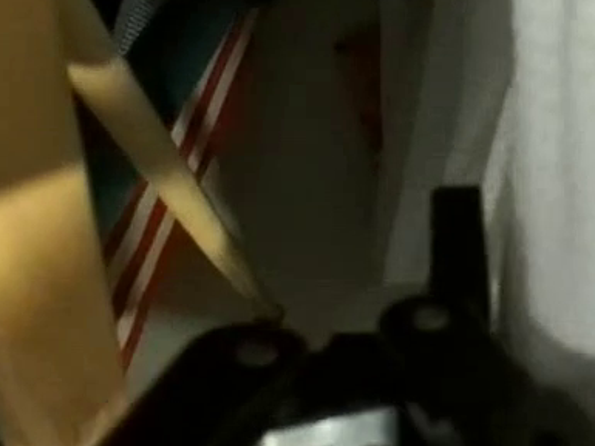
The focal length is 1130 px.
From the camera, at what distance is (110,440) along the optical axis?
0.109m

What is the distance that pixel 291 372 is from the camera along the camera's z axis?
4.65 inches

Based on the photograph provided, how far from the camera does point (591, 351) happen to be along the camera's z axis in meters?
0.130

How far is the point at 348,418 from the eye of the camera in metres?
0.119

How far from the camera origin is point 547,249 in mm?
129

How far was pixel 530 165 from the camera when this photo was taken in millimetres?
128

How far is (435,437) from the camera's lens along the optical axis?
10.5 cm

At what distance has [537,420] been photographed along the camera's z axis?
99 mm

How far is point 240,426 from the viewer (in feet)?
0.359
